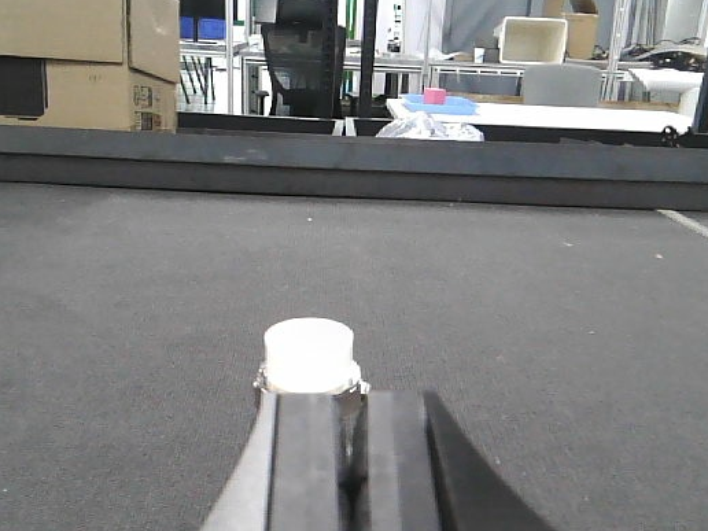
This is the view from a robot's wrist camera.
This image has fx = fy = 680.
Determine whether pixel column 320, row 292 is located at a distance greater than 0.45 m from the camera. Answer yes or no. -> yes
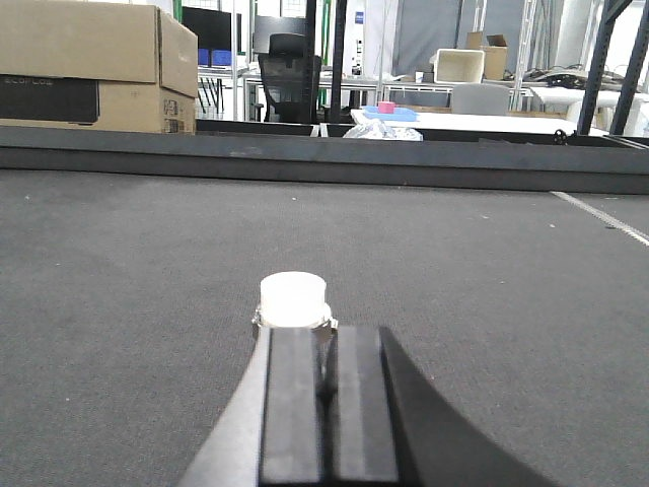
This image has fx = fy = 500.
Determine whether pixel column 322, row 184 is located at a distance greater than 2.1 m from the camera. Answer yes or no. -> no
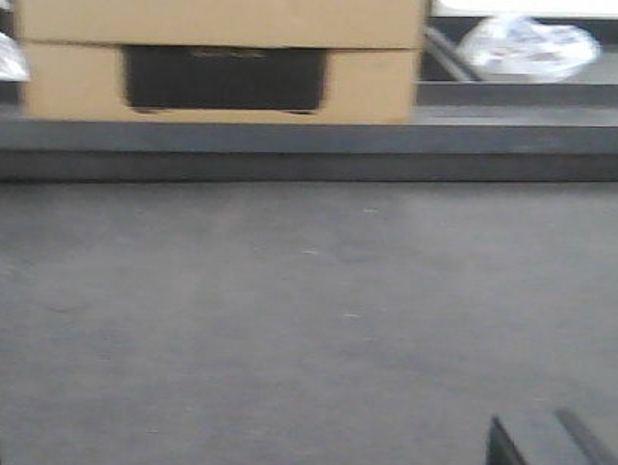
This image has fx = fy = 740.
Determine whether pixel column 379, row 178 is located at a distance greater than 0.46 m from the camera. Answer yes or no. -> yes
